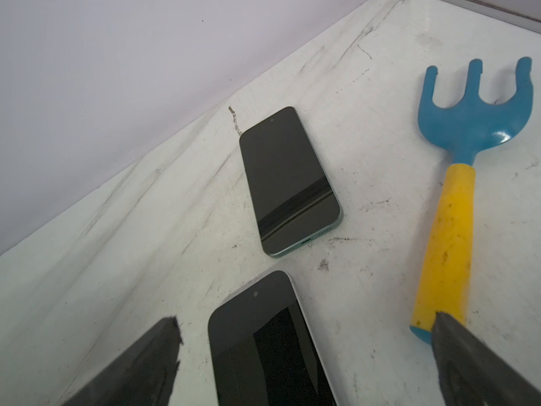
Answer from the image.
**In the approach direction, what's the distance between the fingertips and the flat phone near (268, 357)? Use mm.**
~41mm

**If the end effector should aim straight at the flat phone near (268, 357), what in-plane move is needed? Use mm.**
22mm to the left / 82mm down

